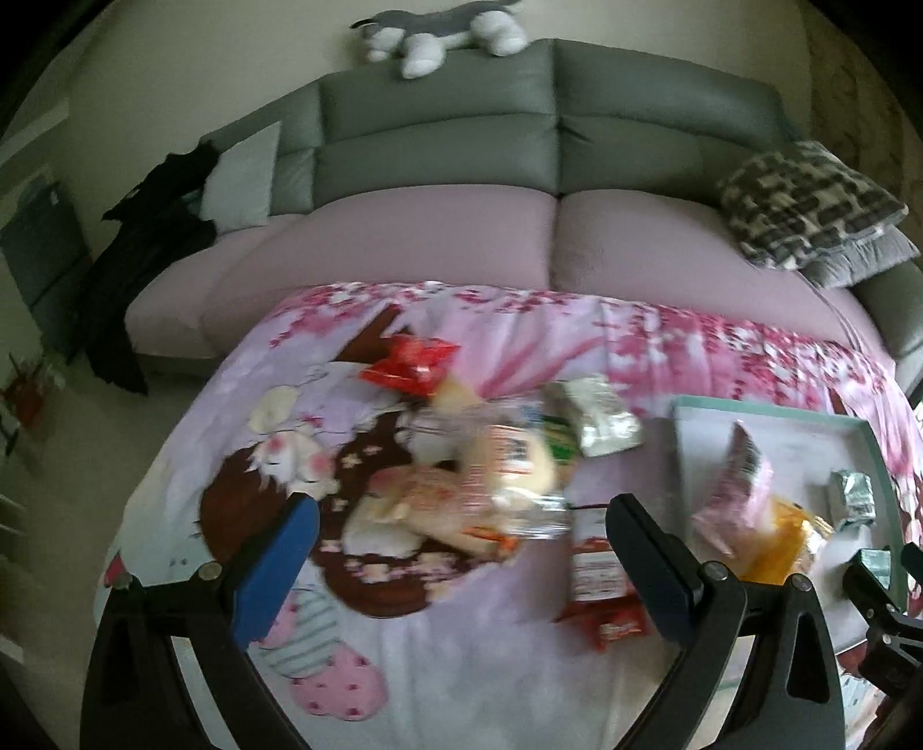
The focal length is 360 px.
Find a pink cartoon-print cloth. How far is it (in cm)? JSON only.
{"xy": [461, 663], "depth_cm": 17.9}
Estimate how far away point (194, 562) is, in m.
0.220
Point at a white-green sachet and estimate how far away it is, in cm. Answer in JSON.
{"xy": [600, 417], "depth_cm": 26.2}
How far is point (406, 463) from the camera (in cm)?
28.7
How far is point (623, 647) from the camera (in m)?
0.169
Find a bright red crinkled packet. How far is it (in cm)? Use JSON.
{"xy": [413, 363], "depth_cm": 29.6}
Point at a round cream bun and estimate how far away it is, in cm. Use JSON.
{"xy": [513, 468], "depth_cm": 20.5}
